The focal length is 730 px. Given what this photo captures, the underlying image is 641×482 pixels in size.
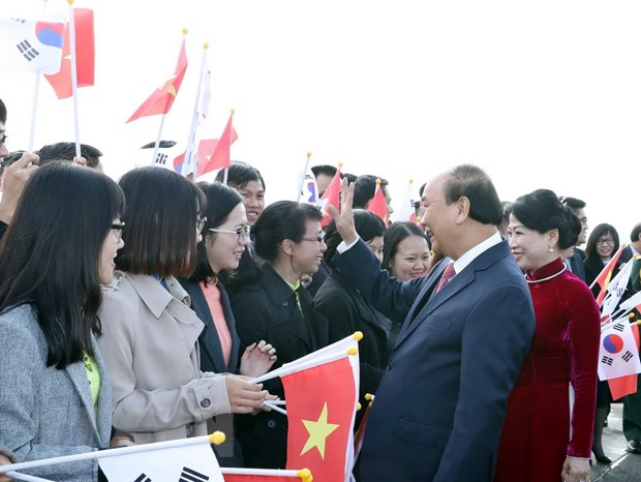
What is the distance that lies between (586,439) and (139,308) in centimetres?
226

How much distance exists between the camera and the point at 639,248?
8.45m

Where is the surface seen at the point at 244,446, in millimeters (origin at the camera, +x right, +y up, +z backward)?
(-388, -1049, -3725)

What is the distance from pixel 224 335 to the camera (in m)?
3.47

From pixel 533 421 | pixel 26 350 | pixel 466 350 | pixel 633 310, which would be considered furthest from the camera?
pixel 633 310

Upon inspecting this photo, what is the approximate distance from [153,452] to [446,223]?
1556 millimetres

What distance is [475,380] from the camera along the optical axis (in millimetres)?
2598

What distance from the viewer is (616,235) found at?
27.4 feet

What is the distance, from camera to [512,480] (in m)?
3.55

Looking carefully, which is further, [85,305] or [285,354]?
[285,354]

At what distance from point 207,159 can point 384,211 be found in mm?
1897

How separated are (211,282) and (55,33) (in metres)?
1.73

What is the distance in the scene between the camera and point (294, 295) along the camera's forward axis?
4020 millimetres

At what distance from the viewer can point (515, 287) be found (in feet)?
8.96

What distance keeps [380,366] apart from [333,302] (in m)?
0.50

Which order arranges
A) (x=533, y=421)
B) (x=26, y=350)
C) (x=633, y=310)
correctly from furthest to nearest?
(x=633, y=310)
(x=533, y=421)
(x=26, y=350)

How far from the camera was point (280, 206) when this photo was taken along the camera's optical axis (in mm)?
4199

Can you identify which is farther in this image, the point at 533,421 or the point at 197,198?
the point at 533,421

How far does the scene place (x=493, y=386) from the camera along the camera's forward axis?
2.60 meters

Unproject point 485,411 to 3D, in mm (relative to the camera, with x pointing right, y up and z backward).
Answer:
(583, -601, -2576)

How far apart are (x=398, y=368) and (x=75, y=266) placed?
52.9 inches

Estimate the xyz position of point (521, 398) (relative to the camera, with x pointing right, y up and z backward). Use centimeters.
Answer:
(100, -79, -363)

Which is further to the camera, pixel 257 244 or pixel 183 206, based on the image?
pixel 257 244
